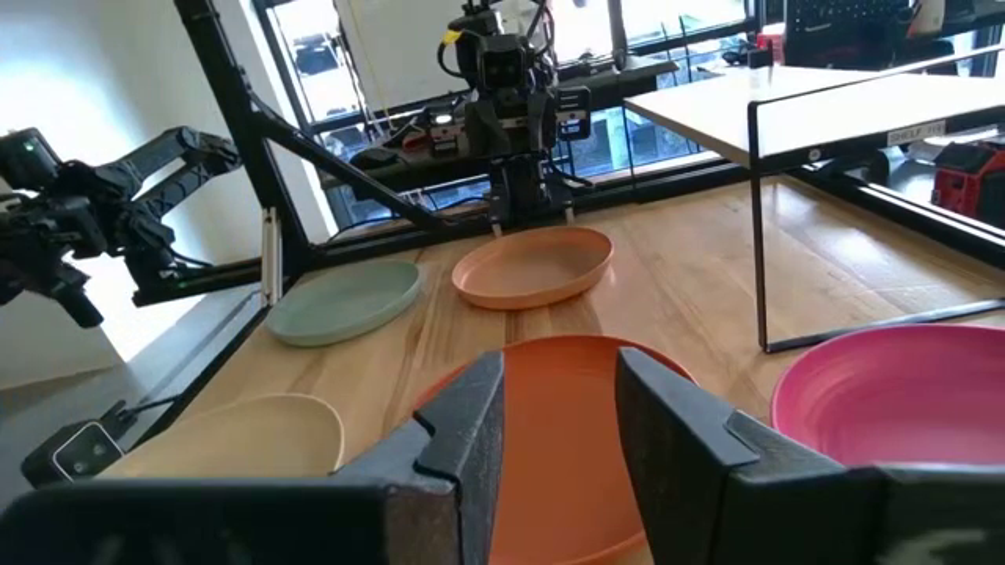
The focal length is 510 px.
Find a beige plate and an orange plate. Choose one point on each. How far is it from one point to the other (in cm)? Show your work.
Beige plate: pixel (270, 437), depth ~ 41.3 cm
Orange plate: pixel (539, 266), depth ~ 61.2 cm
Offset across the image ~ 27.2 cm
Depth offset = 61.2 - 41.3 = 19.9 cm
Distance = sqrt(offset across the image**2 + depth offset**2) = sqrt(27.2**2 + 19.9**2) = 33.7 cm
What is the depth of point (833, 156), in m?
0.32
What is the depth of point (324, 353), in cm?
53.1
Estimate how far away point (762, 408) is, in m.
0.33
